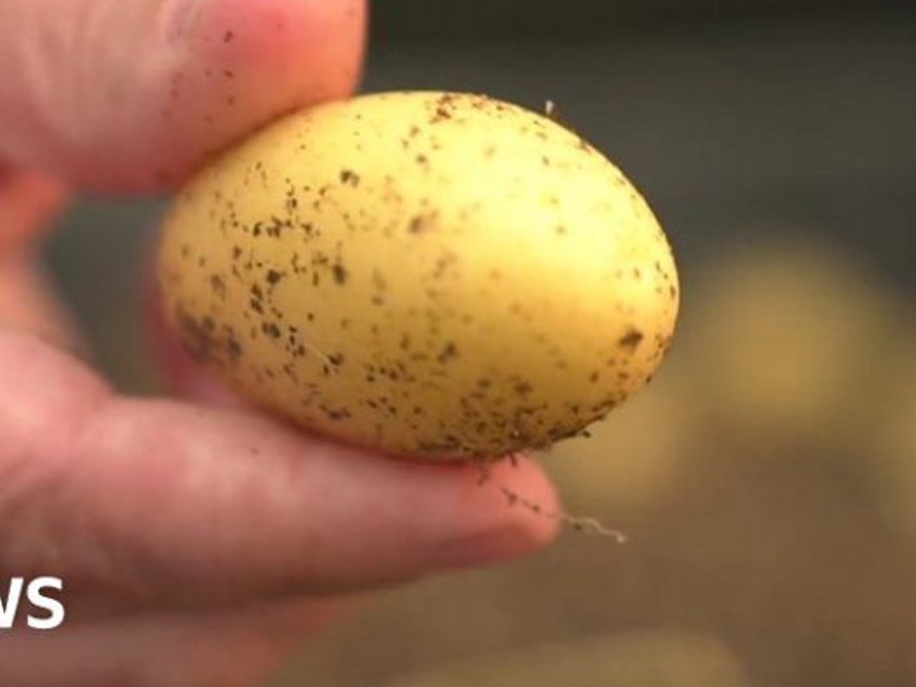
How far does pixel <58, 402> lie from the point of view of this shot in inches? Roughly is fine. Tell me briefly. Roughly 10 inches.
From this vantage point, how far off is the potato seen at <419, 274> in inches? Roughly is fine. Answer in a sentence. It's 9 inches away.
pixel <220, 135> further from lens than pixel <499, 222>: Yes
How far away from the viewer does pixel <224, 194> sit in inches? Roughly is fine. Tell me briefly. 10 inches.
